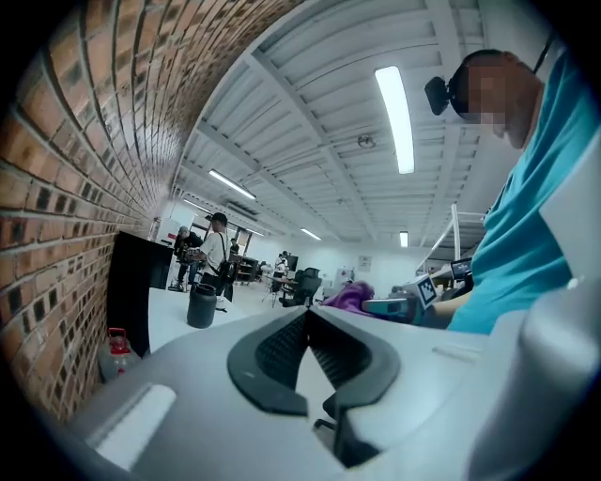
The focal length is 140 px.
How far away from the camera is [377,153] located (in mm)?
1782

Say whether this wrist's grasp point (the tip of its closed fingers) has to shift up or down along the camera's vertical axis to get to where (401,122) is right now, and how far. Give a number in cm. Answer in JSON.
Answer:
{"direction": "up", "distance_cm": 105.0}

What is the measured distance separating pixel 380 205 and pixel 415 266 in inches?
99.52

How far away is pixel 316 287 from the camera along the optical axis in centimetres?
243.0

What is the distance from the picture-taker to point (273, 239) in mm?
5335

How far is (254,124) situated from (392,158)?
2126 millimetres

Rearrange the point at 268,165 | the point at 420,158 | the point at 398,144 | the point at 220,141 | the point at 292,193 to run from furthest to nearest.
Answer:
the point at 292,193 > the point at 268,165 > the point at 220,141 > the point at 420,158 > the point at 398,144

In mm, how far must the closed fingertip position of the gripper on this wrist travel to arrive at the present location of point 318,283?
2472

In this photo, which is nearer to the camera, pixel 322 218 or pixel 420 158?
pixel 420 158

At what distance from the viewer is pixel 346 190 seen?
2.517 meters

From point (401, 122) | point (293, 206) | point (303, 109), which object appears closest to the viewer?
point (401, 122)

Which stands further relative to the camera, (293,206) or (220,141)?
(293,206)

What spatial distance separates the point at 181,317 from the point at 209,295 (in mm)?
220

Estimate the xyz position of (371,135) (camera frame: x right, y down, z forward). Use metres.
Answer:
(0.904, -1.357, 1.541)

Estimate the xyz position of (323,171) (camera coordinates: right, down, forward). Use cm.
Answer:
(37.5, -122.8, 247.0)

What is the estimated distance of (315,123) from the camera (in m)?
1.484

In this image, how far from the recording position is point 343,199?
3.201 m

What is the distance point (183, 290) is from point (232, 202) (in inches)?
145.79

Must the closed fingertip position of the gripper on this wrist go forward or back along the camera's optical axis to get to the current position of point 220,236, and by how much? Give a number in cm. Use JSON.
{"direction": "forward", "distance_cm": 144.0}

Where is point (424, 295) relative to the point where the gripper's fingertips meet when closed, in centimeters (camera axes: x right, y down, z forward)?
(25.5, 7.1, 12.9)

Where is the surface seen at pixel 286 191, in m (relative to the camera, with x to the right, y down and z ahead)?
(-0.388, -1.114, 3.275)

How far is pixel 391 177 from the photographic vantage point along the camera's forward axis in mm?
2124

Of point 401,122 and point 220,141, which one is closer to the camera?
point 401,122

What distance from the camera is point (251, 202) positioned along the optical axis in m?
4.355

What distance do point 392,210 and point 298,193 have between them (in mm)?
2344

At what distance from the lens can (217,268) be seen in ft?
4.926

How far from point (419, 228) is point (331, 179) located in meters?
3.007
